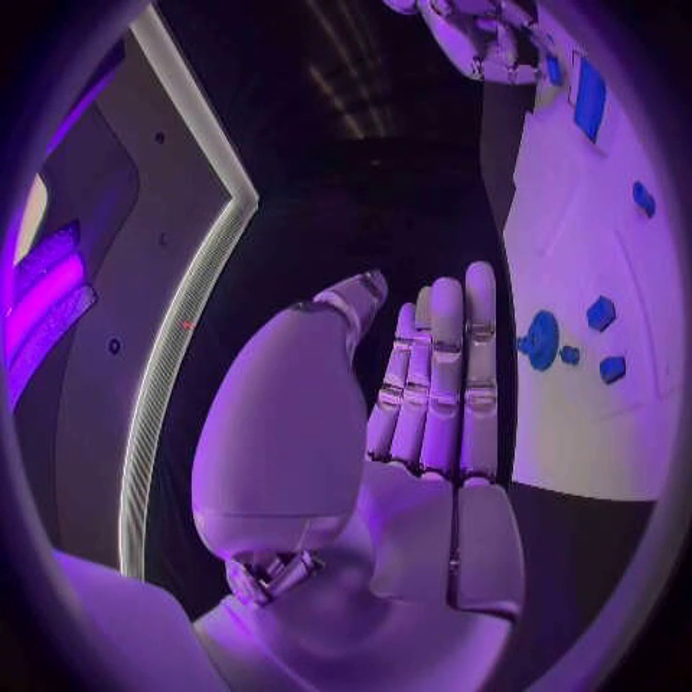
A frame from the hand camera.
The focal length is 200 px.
1. As seen in the photo, which lies farther from the camera: the spot at pixel 175,401 or the spot at pixel 274,205?
[1] the spot at pixel 274,205
[2] the spot at pixel 175,401
1
2. how far is the spot at pixel 175,401 from the spot at pixel 284,199 in real life
[1] 4.6 feet
[2] 2.7 feet
1
3. How far does the spot at pixel 214,310 sit from the spot at pixel 237,205?
[1] 2.5 feet
[2] 9.4 feet
[3] 4.9 feet
1
4. Give me the range from the camera to the spot at pixel 218,300.
[1] 3.8 feet
[2] 6.9 feet
[3] 12.6 feet
[4] 23.0 feet
1
5. Estimate how far from the lens the spot at pixel 284,199 is.
[1] 6.1 feet
[2] 1.9 feet
[3] 2.8 feet
[4] 4.2 feet
4
6. How far back from the lens is the spot at pixel 237,205?
[1] 4.3 feet
[2] 7.9 feet
1
7. Depth of the spot at pixel 228,248 from the viewer?
[1] 2.2 feet
[2] 4.2 feet
2
8. Let me check the distance from the spot at pixel 274,205 to the spot at pixel 228,248.
[1] 1.5 feet
[2] 0.8 feet
1
